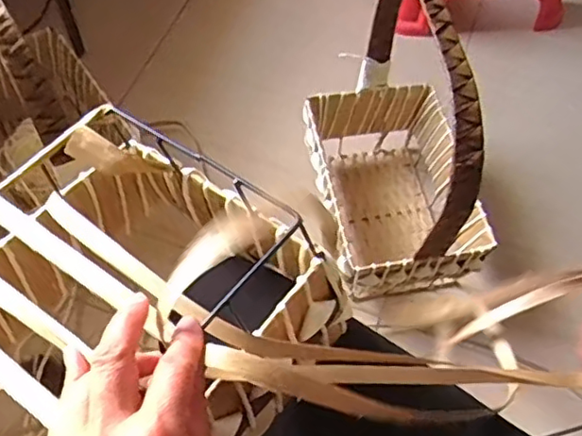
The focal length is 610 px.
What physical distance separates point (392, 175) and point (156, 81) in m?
0.509

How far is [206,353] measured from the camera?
32.0cm

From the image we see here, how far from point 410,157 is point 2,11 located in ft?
2.436

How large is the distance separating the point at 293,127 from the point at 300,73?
0.103 meters

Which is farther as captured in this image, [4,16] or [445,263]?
[445,263]

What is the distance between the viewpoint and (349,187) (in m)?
1.143

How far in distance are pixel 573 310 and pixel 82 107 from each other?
0.956 meters

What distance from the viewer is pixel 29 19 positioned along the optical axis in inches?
53.78

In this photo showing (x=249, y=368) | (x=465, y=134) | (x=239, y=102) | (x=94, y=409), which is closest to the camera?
(x=94, y=409)

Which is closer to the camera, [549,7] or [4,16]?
[4,16]

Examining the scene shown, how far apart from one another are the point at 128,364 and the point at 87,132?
0.647ft

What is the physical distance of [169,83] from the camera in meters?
1.255

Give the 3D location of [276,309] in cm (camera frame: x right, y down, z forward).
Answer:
(-1.0, 6.0, 39.8)

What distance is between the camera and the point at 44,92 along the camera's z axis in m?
0.771

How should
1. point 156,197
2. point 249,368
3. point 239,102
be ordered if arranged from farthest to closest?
point 239,102, point 156,197, point 249,368

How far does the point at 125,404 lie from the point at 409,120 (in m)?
0.981

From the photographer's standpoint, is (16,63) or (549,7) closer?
(16,63)

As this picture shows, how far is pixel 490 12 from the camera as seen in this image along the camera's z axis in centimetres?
149.6

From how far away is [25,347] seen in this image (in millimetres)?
936

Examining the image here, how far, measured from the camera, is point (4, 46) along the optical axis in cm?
74.8

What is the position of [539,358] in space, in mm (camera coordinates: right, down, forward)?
(418, 238, 1011)

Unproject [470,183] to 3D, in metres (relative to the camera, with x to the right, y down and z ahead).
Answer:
(0.210, -0.039, 0.721)

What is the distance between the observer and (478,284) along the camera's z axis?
1065 millimetres
